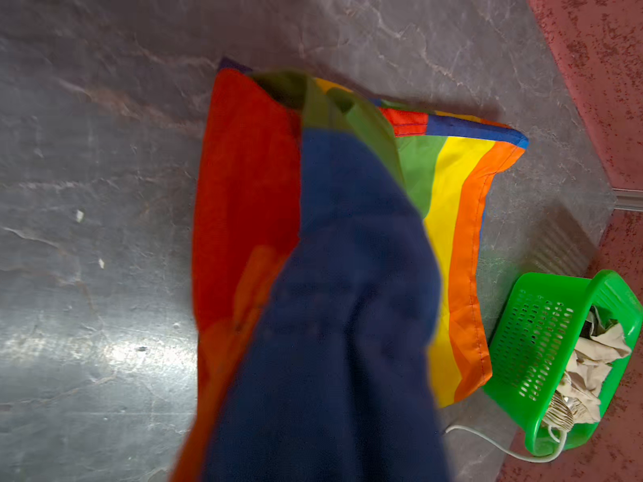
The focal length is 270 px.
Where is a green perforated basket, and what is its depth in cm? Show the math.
Position in the image: (549, 303)
Edges: (502, 407), (609, 271)
Size in pixels = √((609 - 502)² + (407 - 271)²) = 173 px
True size ≈ 22.8 cm
Depth = focal length × true size / size in pixels = 270 × 22.8 / 173 = 35.6 cm
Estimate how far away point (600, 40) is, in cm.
34.3
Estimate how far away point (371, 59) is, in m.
0.229
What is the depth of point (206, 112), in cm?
17.9
